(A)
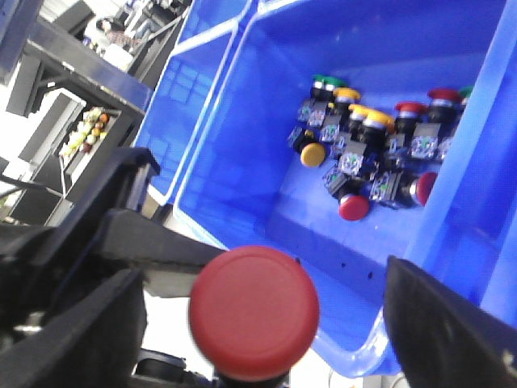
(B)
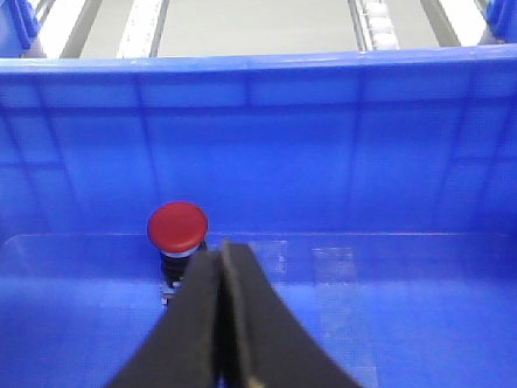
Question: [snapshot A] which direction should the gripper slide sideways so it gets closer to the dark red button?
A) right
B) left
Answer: A)

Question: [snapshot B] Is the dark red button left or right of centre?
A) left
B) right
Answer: A)

